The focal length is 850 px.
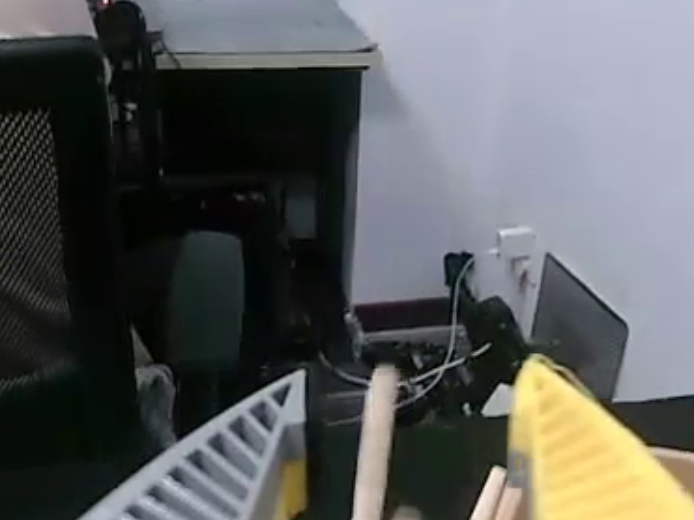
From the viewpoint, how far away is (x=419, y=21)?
5.009ft

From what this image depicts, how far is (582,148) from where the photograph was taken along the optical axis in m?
1.233

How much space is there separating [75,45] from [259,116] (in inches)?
42.29

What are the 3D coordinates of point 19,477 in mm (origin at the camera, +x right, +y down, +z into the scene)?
(-171, 114, 454)

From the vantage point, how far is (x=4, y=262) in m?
0.515

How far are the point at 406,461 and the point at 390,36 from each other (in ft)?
3.855

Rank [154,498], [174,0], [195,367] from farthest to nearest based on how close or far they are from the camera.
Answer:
[174,0], [195,367], [154,498]

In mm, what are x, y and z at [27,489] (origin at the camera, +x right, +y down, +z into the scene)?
(-164, 118, 447)

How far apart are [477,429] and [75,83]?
0.313 m

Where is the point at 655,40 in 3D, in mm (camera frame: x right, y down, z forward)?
(380, -270, 1034)

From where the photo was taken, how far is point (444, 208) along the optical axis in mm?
1682

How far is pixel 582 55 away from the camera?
3.961 feet

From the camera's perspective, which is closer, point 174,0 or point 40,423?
point 40,423

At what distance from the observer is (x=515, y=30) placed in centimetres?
142.5

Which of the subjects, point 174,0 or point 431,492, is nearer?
point 431,492

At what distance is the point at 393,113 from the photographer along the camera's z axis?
160.1cm

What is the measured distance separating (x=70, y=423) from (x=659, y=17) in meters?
0.821

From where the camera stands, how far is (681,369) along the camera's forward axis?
1.050 meters

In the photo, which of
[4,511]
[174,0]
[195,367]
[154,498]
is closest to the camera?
[154,498]

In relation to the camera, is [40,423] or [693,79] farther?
[693,79]

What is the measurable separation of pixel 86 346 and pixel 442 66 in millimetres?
1132

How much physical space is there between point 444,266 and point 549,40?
0.571 m

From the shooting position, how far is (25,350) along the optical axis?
1.791 ft
